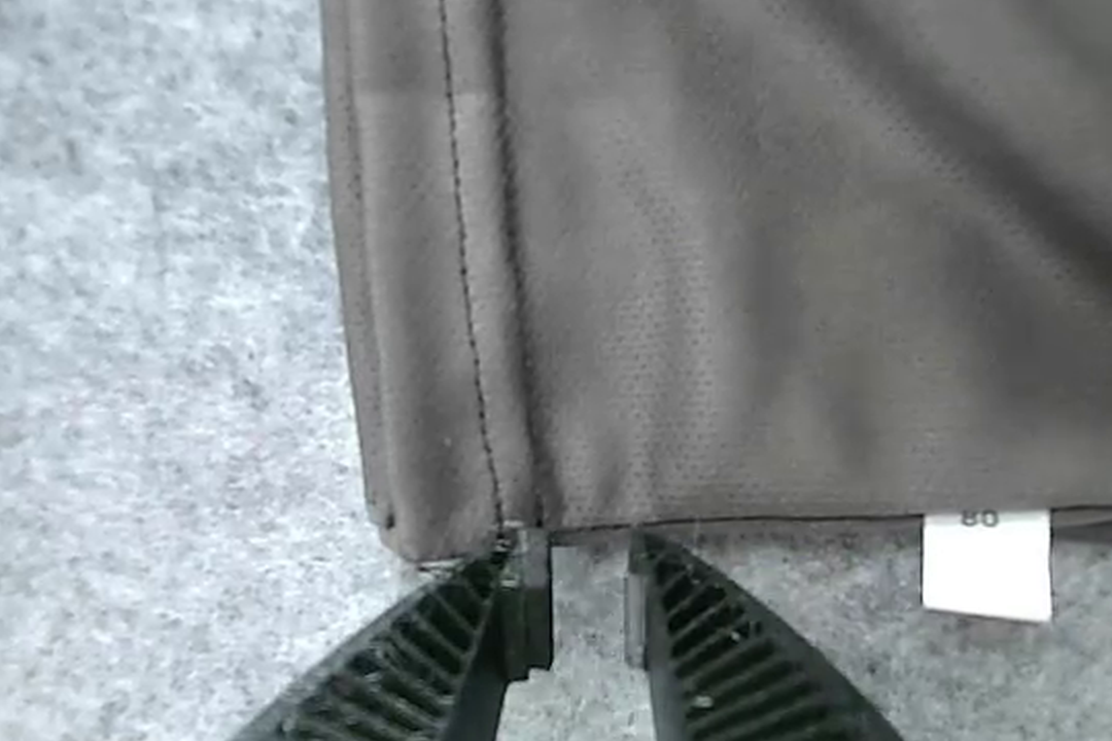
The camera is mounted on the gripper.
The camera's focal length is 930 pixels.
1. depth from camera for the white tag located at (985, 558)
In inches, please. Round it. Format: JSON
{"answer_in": 5}
